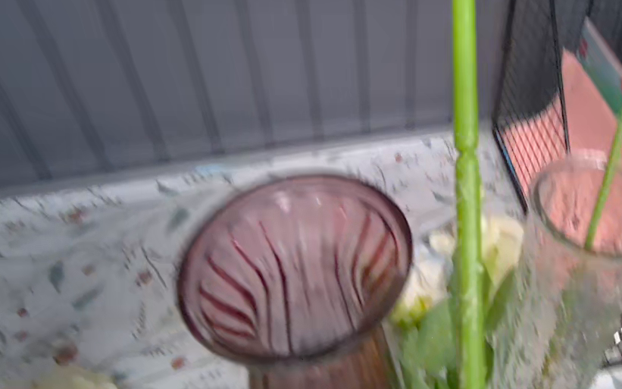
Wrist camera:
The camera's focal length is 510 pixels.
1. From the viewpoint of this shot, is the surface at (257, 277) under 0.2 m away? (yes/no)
No
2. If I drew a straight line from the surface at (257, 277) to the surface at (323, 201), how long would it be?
Best guess: 0.046 m.
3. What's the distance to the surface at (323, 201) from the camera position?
0.264 m from the camera.
